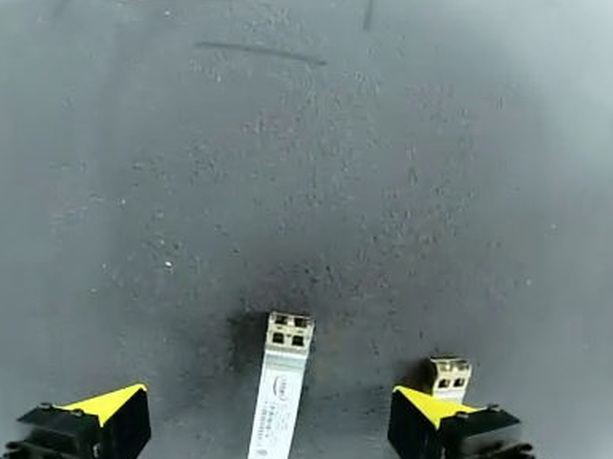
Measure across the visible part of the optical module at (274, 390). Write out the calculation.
True size ≈ 1.4 cm
Opposite edges: (260, 388), (301, 394)
Size in the image = √((301 - 260)² + (394 - 388)²) = 41 px
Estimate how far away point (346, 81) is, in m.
0.112
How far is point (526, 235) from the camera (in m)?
0.108
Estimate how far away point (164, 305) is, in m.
0.116
